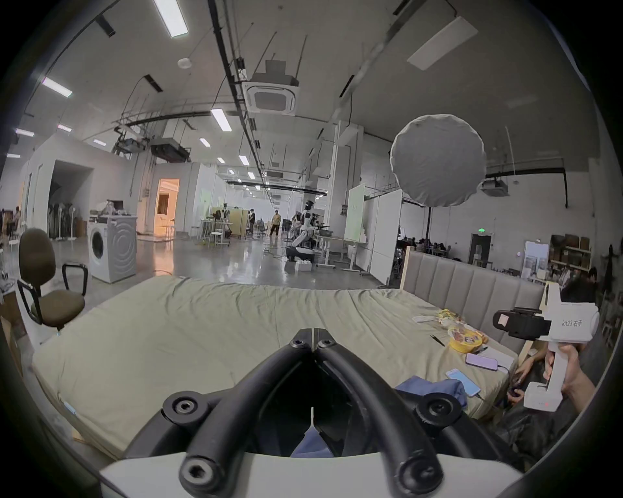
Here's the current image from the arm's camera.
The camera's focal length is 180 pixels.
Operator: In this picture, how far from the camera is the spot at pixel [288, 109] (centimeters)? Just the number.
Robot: 298
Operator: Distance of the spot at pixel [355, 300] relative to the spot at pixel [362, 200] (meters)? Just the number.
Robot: 3.56
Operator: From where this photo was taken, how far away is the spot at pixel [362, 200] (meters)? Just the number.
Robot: 4.24
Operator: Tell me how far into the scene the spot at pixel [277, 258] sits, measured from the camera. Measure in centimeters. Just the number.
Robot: 472
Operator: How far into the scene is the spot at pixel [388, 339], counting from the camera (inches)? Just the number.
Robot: 28
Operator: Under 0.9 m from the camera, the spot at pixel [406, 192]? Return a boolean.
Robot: False
